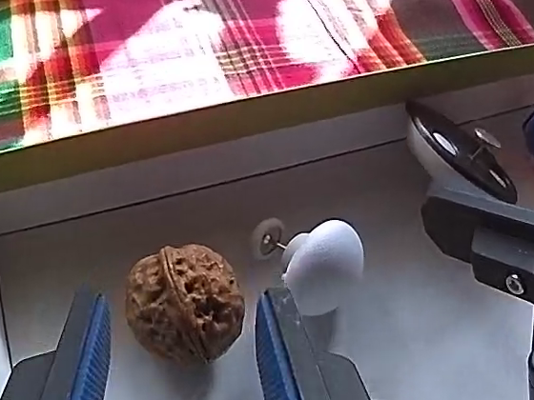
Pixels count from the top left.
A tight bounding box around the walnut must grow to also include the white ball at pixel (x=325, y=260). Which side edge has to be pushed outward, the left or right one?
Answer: right
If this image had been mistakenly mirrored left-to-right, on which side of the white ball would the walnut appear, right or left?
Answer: right
